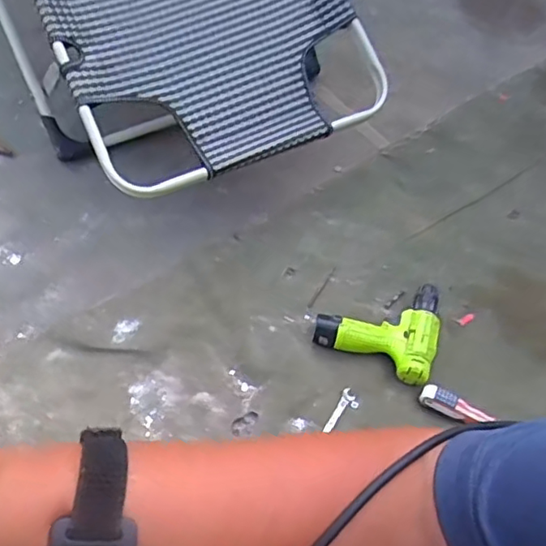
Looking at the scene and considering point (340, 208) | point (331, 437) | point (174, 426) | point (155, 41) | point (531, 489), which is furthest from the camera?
point (340, 208)

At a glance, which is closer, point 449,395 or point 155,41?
point 449,395

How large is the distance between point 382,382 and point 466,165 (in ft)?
1.60

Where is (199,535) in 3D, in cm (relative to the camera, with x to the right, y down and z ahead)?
(-3.3, 11.7, 25.9)

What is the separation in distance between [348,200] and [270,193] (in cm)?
14.2

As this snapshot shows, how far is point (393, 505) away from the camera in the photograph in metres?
0.28

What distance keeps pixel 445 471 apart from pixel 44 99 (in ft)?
3.33

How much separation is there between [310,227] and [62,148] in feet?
1.58

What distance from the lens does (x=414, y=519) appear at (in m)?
0.28

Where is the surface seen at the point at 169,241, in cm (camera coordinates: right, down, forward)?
(-18.0, -5.5, 103.1)

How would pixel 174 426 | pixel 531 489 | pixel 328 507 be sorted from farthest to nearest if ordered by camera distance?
pixel 174 426 > pixel 328 507 > pixel 531 489

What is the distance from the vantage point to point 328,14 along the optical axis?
1032 mm

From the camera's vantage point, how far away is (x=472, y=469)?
268 millimetres

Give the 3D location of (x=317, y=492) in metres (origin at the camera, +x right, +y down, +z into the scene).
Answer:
(0.021, 0.101, 0.272)

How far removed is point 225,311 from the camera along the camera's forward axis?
96.2 cm

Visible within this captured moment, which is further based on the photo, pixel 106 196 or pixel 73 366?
pixel 106 196

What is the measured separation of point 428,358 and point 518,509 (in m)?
0.66

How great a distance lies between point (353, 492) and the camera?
0.896ft

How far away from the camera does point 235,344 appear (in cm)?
93.9

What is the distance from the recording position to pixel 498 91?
4.161ft

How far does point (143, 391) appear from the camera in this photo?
0.87 m

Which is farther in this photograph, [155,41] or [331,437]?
[155,41]

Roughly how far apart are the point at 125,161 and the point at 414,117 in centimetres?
59.5
